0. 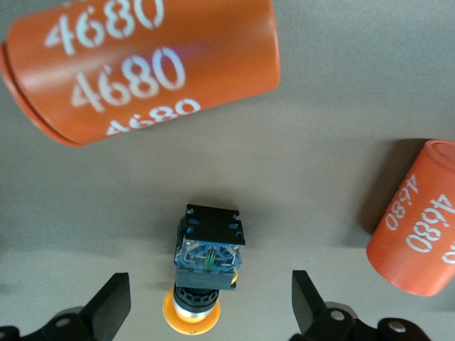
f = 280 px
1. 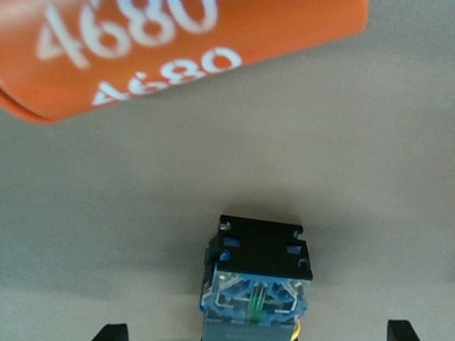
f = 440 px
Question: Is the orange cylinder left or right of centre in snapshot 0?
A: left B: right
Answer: A: left

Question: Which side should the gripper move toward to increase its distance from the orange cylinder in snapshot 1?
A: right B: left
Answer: A: right

